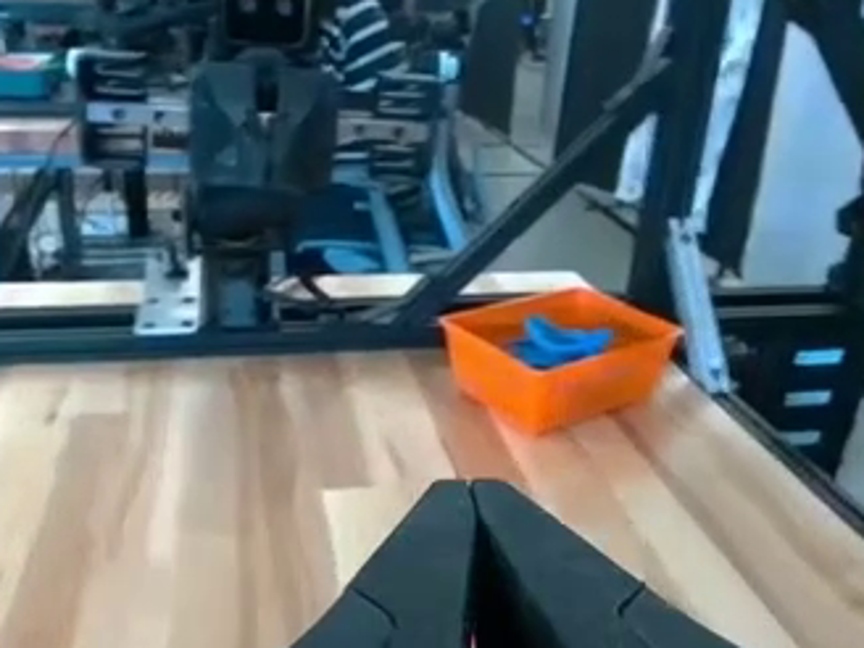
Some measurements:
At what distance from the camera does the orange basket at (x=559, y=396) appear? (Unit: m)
About 0.590 metres.
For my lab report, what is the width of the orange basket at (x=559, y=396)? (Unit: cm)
Close to 16.8 centimetres.
